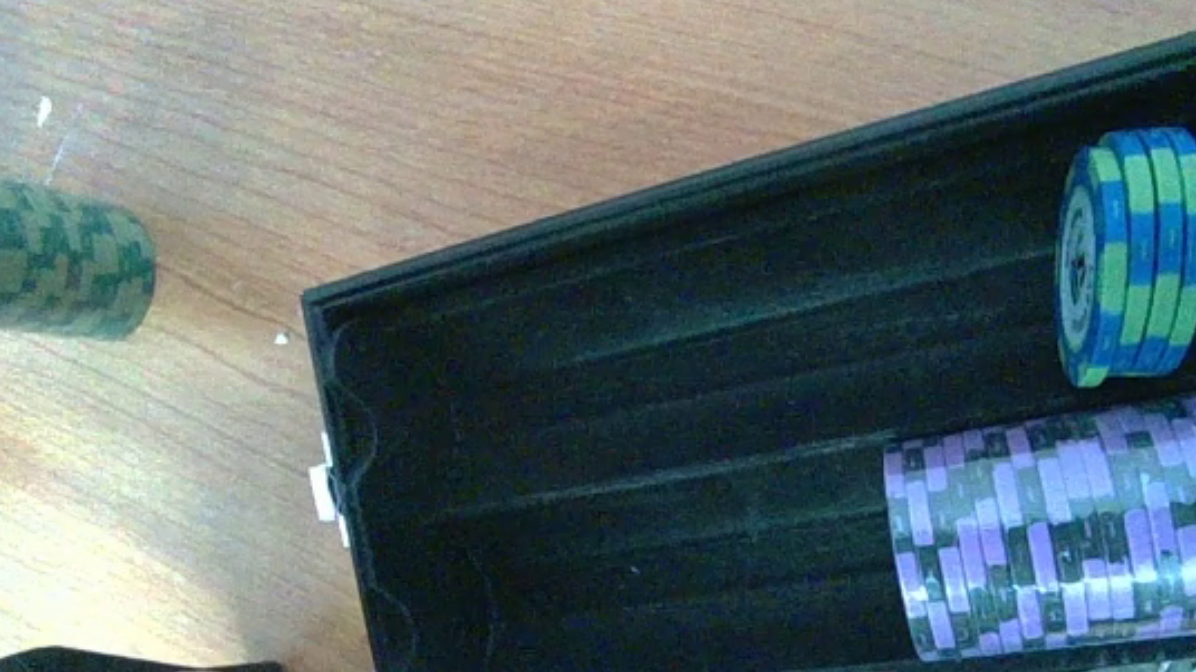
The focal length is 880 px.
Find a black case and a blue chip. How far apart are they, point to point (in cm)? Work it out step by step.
Black case: at (614, 416), depth ≈ 19.5 cm
Blue chip: at (1090, 255), depth ≈ 14.3 cm
Offset in the image plane ≈ 8.6 cm
Depth offset = 19.5 - 14.3 = 5.2 cm
Distance = √(offset in the image plane² + depth offset²) = √(8.6² + 5.2²) = 10.0 cm
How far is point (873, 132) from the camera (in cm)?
15.0
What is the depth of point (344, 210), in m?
0.224
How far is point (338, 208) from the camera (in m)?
0.224
